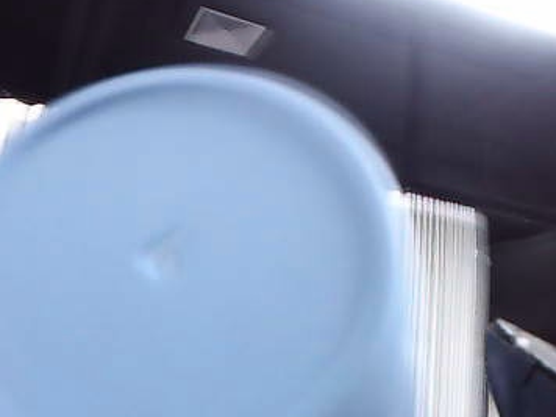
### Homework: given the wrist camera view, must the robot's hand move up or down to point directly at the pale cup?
That's a move up.

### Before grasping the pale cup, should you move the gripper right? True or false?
false

